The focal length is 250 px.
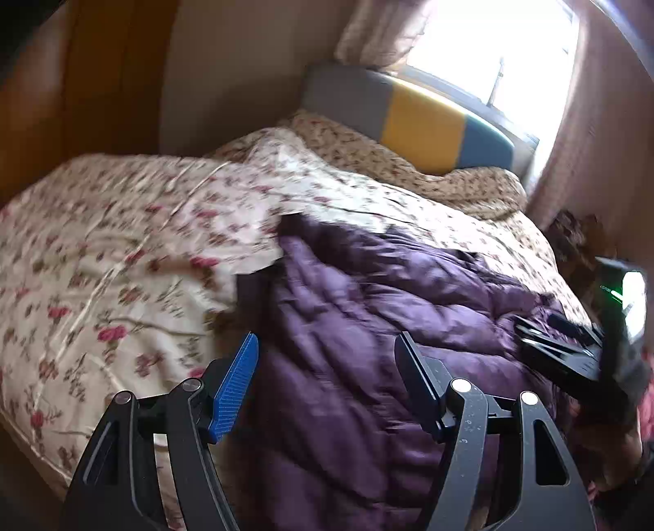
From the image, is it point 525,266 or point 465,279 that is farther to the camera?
point 525,266

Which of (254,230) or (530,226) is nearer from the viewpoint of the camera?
(254,230)

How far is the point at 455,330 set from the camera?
17.5 centimetres

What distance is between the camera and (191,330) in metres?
0.18

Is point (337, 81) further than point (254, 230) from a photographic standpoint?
Yes

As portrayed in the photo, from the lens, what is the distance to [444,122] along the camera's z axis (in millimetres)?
890

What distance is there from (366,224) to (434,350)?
0.27m

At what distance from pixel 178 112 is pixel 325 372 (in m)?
1.69

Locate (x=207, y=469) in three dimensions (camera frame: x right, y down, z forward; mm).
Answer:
(-28, 46, 40)

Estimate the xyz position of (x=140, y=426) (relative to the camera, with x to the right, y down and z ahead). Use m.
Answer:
(-0.058, 0.048, 0.051)

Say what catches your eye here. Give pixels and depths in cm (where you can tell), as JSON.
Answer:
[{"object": "wooden wardrobe", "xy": [82, 81]}, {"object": "floral quilt", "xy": [123, 245], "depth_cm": 22.9}]

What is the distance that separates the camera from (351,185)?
65.1 centimetres

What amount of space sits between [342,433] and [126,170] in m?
0.57

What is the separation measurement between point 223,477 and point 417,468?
0.12m

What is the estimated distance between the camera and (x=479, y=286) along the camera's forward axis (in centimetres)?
24.0

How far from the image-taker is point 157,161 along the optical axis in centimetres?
40.5

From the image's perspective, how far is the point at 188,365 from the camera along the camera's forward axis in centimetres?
15.9

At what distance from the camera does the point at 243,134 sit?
48.20 inches
